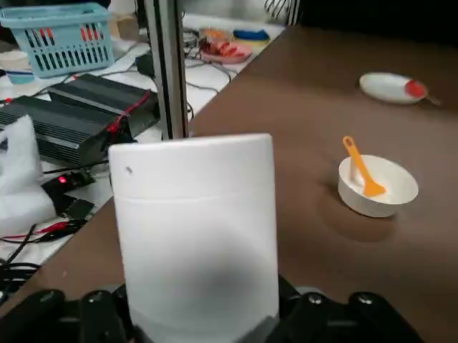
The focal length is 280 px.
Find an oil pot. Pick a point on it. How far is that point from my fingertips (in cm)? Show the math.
Where the fingertips would meet: at (215, 265), depth ≈ 15.6 cm
Oil pot: at (200, 229), depth ≈ 8.2 cm
Ahead = object depth − fingertip depth = 8.2 − 15.6 = -7.4 cm
Right of the fingertips ≈ 0.0 cm
Down from the fingertips ≈ -3.5 cm
Straight-line distance = √(ahead² + right² + down²) = √((-7.4)² + 0.0² + (-3.5)²) = 8.2 cm
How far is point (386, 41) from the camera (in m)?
1.320
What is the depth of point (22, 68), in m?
0.726
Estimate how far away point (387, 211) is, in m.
0.422
